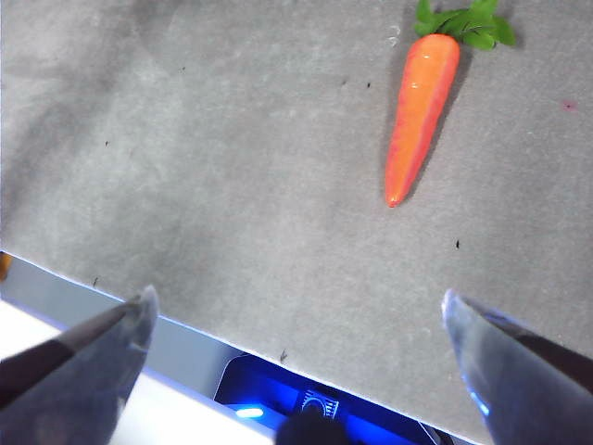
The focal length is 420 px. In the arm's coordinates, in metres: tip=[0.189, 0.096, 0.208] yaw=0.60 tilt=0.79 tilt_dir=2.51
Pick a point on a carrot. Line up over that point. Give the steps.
Carrot: pixel (422, 111)
Going straight down, the gripper lands at: (387, 347)
Error right in the picture ≈ 0.043 m
Error up in the picture ≈ 0.171 m
Picture right, in the arm's axes = (cos(yaw), sin(yaw)) = (cos(0.60), sin(0.60)) = (0.825, 0.565)
Picture up, in the arm's axes = (-sin(yaw), cos(yaw)) = (-0.565, 0.825)
Move = error right × picture right + error up × picture up = 0.043 × (0.825, 0.565) + 0.171 × (-0.565, 0.825) = (-0.061, 0.165) m
New position = tip + move = (0.189, 0.096) + (-0.061, 0.165) = (0.128, 0.261) m
Length of the move = √((-0.061)² + 0.165²) = 0.176 m
Lined up to begin with (within 0.02 m)? 0.176 ≥ 0.02, so no
